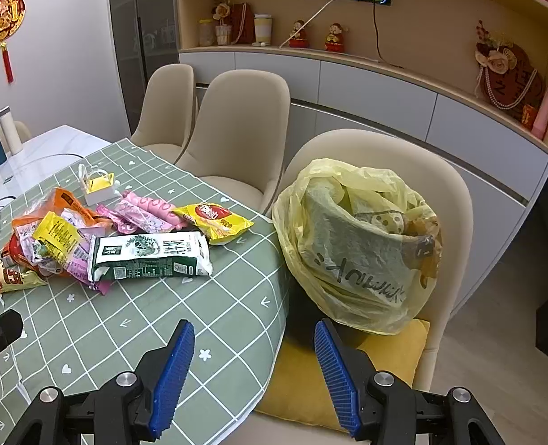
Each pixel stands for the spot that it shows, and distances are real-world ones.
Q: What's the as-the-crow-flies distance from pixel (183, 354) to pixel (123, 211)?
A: As the crow flies, pixel (183, 354) to pixel (123, 211) is 372 millimetres.
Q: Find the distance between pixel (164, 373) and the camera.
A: The camera is separated from pixel (164, 373) by 73 millimetres.
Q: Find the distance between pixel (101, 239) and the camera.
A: The distance from the camera to pixel (101, 239) is 325 millimetres.
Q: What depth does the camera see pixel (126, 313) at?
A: Pixel (126, 313) appears at a camera distance of 294 millimetres.
